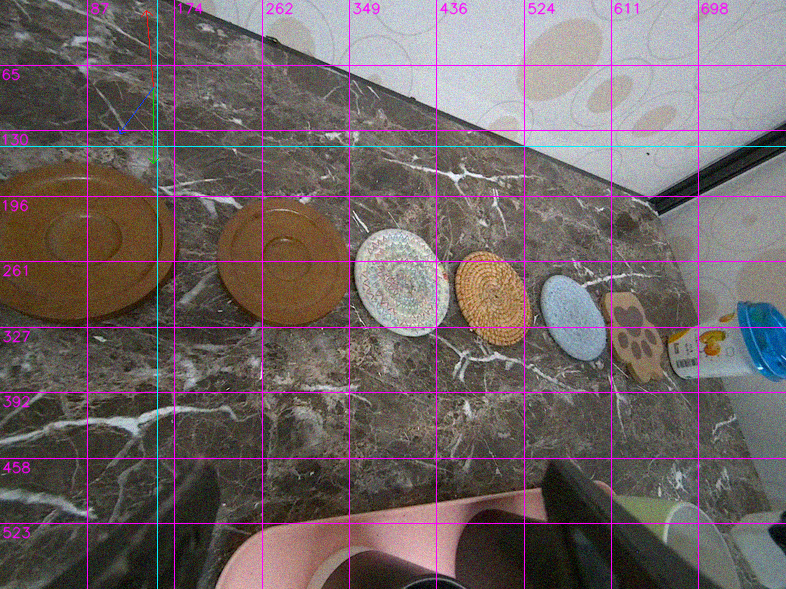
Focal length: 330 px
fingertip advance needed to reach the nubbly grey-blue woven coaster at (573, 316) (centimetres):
30
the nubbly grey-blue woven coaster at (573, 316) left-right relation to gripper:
right
